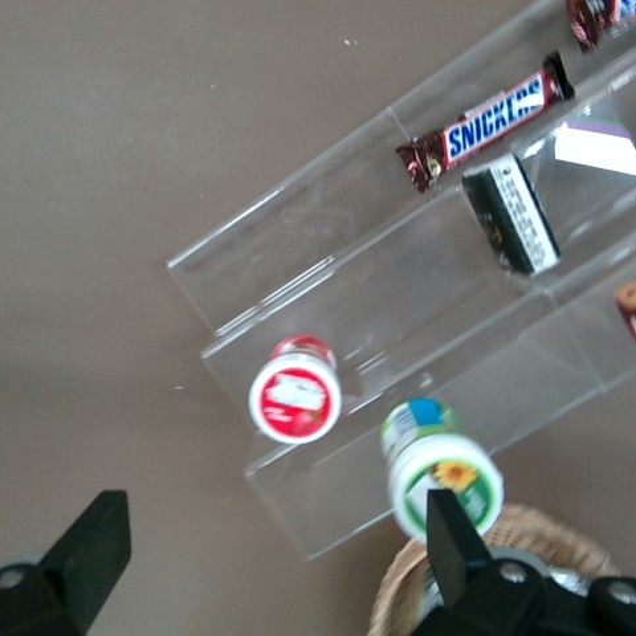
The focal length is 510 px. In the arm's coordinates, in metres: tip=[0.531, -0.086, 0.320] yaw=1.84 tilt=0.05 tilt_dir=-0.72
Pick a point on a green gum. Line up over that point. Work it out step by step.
Green gum: pixel (443, 475)
Spot straight below the gripper: (307, 367)
Offset right in the image ≈ 0.069 m
Offset up in the image ≈ -0.040 m
Image right, in the arm's axes = (cos(yaw), sin(yaw)) = (cos(1.84), sin(1.84)) = (-0.266, 0.964)
Image up, in the arm's axes = (-sin(yaw), cos(yaw)) = (-0.964, -0.266)
Move = offset right × image right + offset up × image up = 0.069 × (-0.266, 0.964) + (-0.040) × (-0.964, -0.266) = (0.020, 0.077) m
New position = tip + move = (0.531, -0.086) + (0.020, 0.077) = (0.551, -0.009) m
Length of the move = √(0.020² + 0.077²) = 0.080 m
Lined up before moving (within 0.02 m)? 0.080 ≥ 0.02, so no
